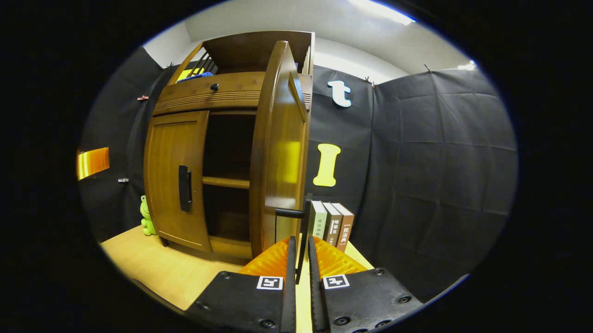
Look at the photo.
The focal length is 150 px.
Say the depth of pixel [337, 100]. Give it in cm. 95.3
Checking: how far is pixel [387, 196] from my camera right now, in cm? 84.9
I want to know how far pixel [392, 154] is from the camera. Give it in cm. 84.1
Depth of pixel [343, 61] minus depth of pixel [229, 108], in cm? 71.3
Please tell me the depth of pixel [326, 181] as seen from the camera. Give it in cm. 102.5
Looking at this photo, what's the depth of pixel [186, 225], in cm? 35.9
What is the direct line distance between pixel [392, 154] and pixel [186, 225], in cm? 115.6
